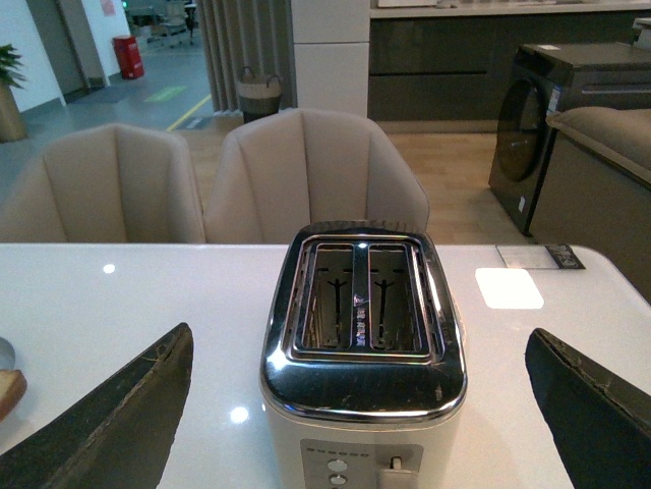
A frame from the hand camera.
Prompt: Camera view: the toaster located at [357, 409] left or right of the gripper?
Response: right

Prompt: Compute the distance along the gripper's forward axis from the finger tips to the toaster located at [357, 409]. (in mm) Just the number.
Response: 99

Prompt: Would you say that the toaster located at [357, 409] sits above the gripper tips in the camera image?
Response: no

